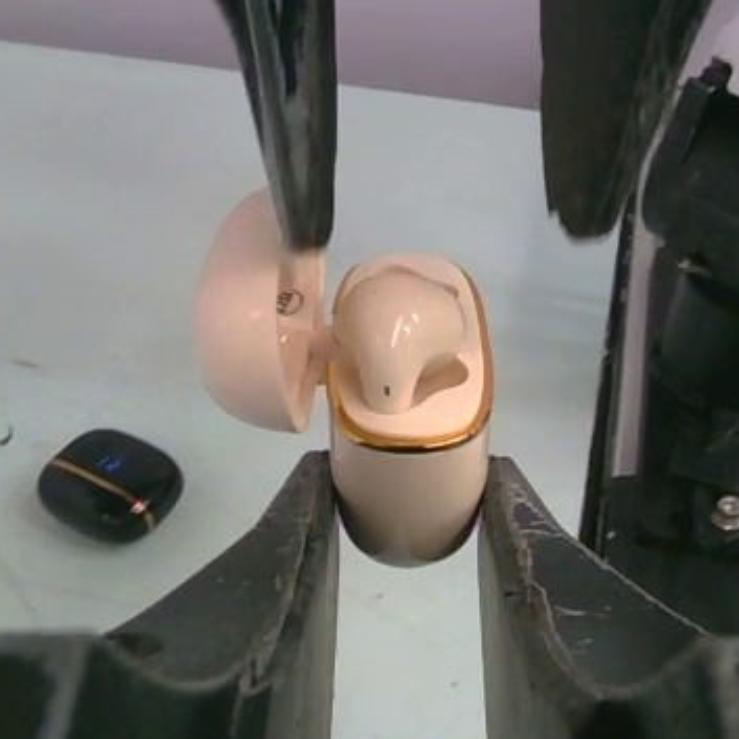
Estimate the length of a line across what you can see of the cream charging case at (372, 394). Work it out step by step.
Actual size ≈ 4.0 cm
Edge pixels: (196, 327), (485, 437)
Apparent size = √((485 - 196)² + (437 - 327)²) = 309 px
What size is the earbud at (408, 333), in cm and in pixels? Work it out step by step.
Actual size ≈ 1.7 cm
Edge pixels: (352, 359), (461, 310)
Apparent size = √((461 - 352)² + (359 - 310)²) = 120 px
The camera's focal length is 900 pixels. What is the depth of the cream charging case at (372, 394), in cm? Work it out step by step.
Distance from the camera = focal length × actual size / apparent size = 900 × 4.0 / 309 = 11.7 cm
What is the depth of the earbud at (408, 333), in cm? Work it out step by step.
Distance from the camera = focal length × actual size / apparent size = 900 × 1.7 / 120 = 12.8 cm
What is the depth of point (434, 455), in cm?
11.5
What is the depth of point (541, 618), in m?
0.083
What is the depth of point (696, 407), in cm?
39.8
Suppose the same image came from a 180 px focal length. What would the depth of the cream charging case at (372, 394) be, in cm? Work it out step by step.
Distance from the camera = focal length × actual size / apparent size = 180 × 4.0 / 309 = 2.3 cm
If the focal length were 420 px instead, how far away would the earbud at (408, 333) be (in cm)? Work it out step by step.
Distance from the camera = focal length × actual size / apparent size = 420 × 1.7 / 120 = 6.0 cm
